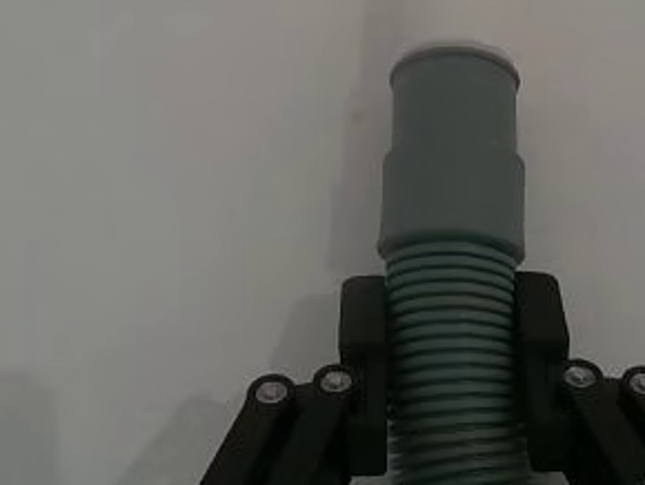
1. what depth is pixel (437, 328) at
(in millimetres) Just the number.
142
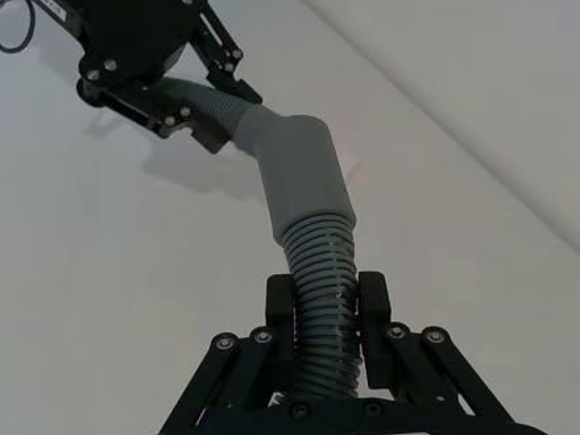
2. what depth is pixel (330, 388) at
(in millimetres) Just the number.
153
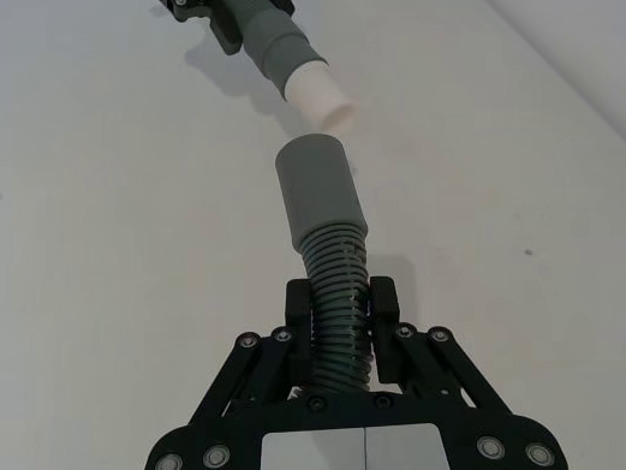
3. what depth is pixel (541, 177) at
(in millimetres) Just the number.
282
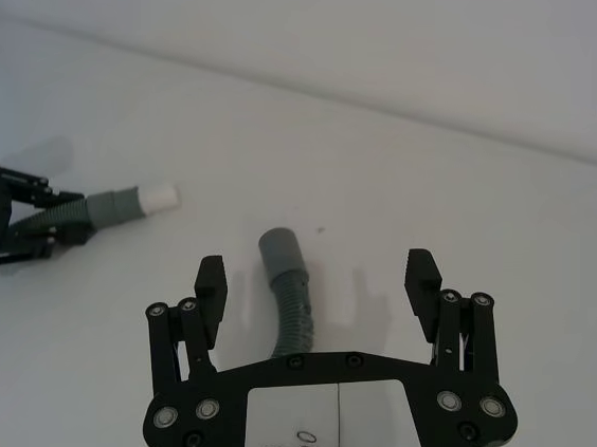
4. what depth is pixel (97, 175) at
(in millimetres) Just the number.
350
